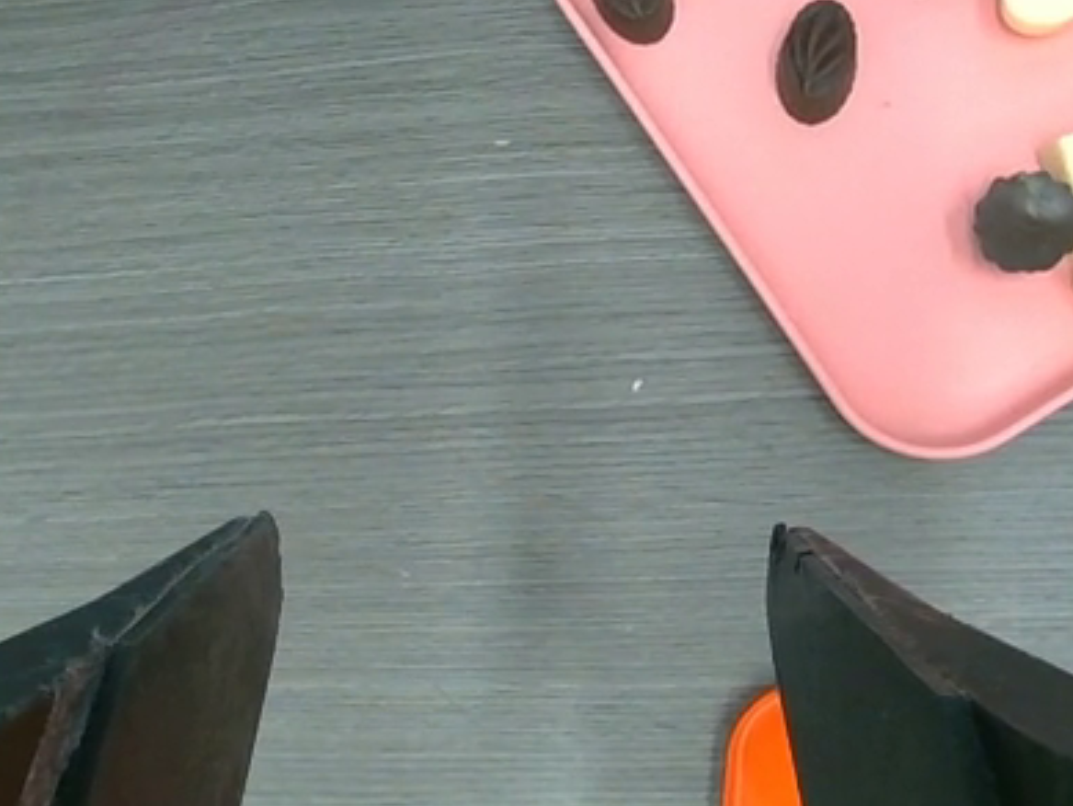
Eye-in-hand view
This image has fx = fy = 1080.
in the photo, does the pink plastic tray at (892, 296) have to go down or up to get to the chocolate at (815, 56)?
up
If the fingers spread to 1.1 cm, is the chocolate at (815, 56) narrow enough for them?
no
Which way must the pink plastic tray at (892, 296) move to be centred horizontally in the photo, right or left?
left
